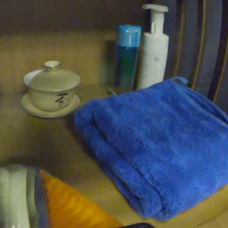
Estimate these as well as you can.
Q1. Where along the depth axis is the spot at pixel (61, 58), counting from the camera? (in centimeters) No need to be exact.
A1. 41

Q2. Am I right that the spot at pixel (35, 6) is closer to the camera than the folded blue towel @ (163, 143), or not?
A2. no

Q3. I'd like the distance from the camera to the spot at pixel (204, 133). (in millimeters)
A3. 251

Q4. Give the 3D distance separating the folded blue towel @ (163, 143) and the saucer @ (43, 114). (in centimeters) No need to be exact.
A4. 18

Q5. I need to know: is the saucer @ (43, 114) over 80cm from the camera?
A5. no

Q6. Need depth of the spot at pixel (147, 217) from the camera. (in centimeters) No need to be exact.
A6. 21

